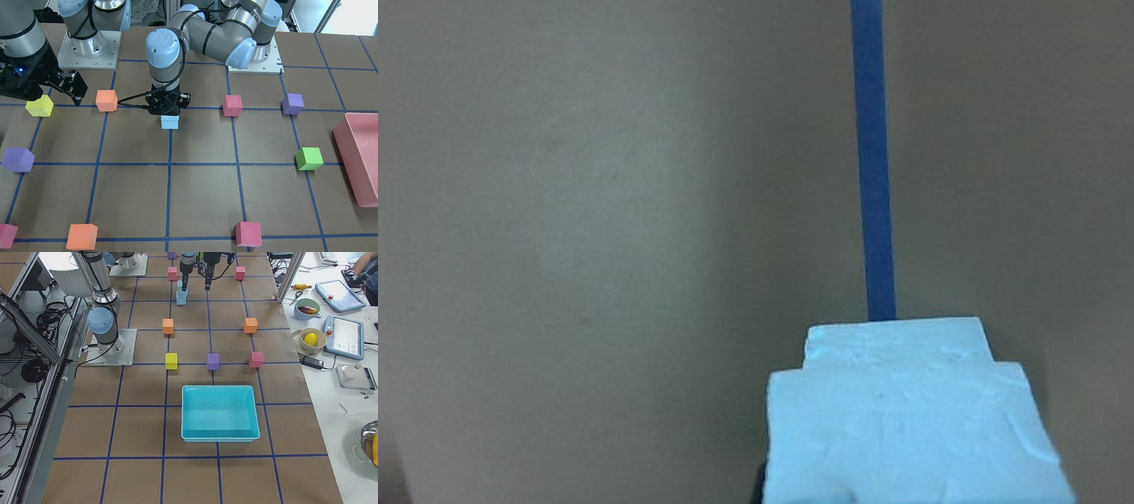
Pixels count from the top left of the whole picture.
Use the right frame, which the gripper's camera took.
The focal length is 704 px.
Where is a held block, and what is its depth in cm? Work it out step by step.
Pixel: (916, 491)
Edge pixels: (767, 463), (1060, 463)
Span in pixels = 1060 - 767 = 293 px
Physical span ~ 6.1 cm
Distance = focal length * physical span / span in pixels = 704 * 6.1 / 293 = 14.7 cm
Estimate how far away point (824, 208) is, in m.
0.243
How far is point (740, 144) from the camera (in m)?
0.239
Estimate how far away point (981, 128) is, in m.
0.235
